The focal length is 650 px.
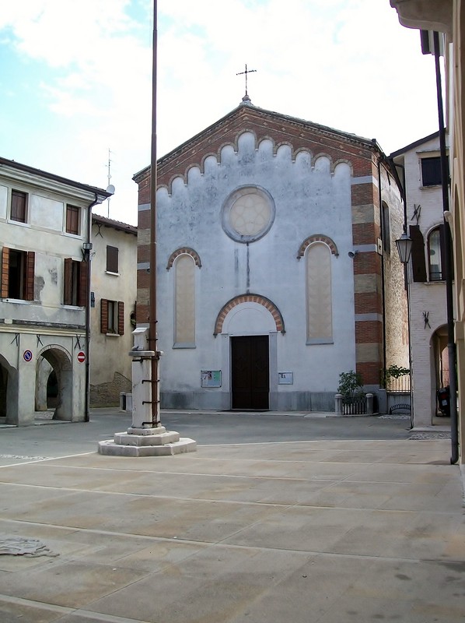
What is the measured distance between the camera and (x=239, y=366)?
27344mm

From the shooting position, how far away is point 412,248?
1836 centimetres

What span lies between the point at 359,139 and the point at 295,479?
752 inches

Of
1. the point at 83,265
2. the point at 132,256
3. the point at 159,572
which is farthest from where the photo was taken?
the point at 132,256

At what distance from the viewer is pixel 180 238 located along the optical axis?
1141 inches

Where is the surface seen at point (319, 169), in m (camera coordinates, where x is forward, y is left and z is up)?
(26.61, -3.53, 5.78)

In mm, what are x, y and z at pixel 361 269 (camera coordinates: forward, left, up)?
(25172, -4984, 1631)

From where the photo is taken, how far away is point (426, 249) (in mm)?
18531

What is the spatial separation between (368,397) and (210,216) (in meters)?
10.4

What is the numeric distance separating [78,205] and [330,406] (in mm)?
12189

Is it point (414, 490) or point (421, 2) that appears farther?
point (414, 490)

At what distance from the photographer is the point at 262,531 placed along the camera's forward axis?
6.41 m

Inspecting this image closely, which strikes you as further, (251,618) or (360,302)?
(360,302)

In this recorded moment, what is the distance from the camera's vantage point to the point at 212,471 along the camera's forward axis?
1057 cm

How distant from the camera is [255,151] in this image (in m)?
28.0

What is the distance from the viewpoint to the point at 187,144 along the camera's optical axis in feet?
96.1

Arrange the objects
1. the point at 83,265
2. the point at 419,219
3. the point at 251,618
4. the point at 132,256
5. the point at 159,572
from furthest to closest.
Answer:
1. the point at 132,256
2. the point at 83,265
3. the point at 419,219
4. the point at 159,572
5. the point at 251,618

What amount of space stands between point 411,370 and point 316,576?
46.9 feet

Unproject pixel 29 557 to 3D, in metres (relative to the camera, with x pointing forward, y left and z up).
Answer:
(5.67, 1.76, -2.13)

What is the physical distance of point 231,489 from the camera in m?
8.86

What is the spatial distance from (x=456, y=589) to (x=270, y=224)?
23333 mm

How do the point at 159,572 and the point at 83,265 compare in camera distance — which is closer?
the point at 159,572

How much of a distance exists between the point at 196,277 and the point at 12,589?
23.8 metres
